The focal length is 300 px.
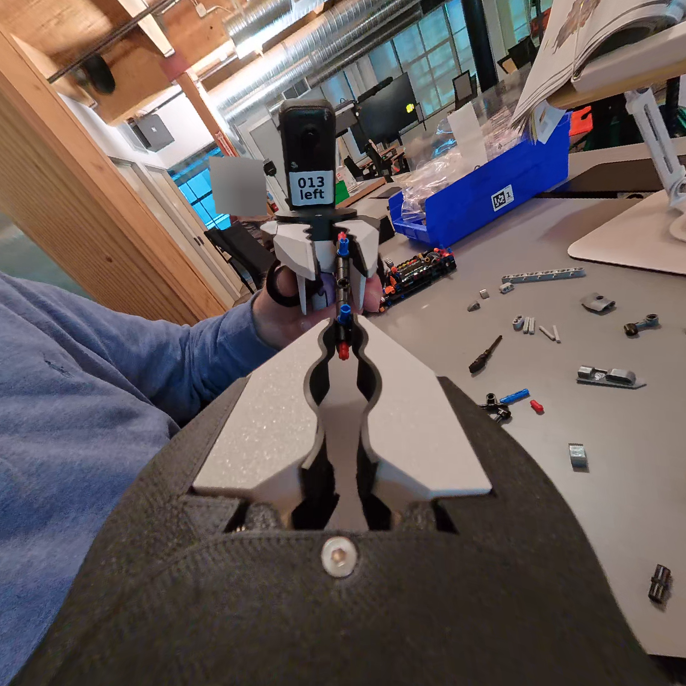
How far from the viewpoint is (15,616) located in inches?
6.34

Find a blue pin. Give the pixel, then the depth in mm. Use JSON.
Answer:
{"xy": [514, 397], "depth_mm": 254}

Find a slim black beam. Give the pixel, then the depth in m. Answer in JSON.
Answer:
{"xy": [341, 276], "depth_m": 0.149}

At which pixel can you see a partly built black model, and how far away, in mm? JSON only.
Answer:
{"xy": [420, 268], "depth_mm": 502}

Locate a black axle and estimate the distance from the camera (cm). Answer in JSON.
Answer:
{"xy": [485, 354], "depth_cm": 30.5}

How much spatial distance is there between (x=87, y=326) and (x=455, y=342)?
1.402 ft

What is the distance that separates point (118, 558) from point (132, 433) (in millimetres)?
301

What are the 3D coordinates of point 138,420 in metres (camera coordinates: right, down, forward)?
(-0.214, 0.082, 0.317)

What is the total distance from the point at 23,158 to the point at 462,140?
77.5 cm

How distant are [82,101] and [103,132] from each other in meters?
0.371

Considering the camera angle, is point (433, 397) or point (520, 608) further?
point (433, 397)

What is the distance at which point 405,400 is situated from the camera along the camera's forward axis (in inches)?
3.35

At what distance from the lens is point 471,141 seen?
1.684ft

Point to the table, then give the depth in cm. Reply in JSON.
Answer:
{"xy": [568, 436], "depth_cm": 21.4}

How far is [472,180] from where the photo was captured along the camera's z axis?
1.747 feet

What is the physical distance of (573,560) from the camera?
5.2cm

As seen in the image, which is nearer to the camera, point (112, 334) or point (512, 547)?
point (512, 547)

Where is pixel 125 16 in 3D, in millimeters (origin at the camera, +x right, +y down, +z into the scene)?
(-2350, -3527, 3356)

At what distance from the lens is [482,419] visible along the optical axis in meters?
0.080

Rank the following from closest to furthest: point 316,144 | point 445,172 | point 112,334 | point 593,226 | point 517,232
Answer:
1. point 316,144
2. point 112,334
3. point 593,226
4. point 517,232
5. point 445,172

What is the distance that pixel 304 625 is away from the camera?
4.2 centimetres

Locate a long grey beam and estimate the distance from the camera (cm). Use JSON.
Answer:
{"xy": [542, 276], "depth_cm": 36.3}

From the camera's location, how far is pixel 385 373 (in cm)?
9.5
